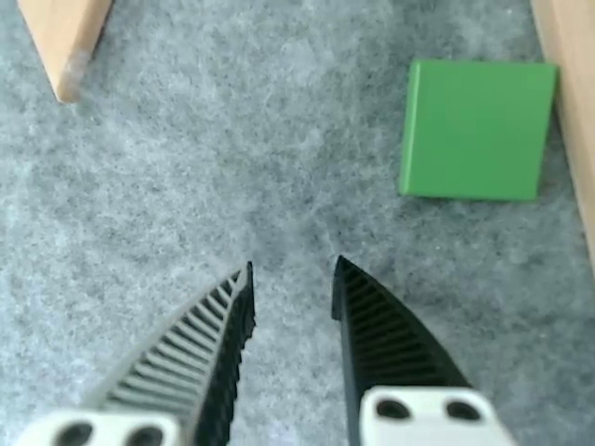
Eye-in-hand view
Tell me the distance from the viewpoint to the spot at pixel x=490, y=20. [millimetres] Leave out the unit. 114
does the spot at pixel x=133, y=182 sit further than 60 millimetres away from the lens Yes.
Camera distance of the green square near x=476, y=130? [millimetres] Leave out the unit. 111
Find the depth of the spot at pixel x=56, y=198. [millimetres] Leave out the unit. 138
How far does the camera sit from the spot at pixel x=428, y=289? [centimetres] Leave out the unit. 13
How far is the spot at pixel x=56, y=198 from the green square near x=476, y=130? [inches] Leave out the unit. 5
